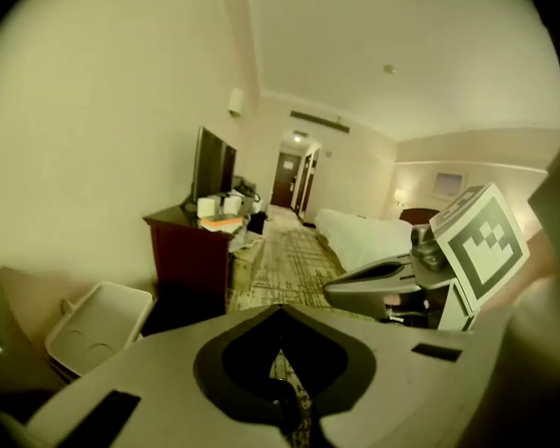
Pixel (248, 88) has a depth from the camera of 1.9 m.
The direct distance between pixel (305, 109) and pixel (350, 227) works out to 3.0 m.
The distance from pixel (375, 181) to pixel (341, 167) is 1.0 m.
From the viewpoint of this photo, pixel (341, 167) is 3.4 m away.
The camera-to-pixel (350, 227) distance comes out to 1.8 m.
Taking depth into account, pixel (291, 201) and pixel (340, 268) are 3.5 m apart.
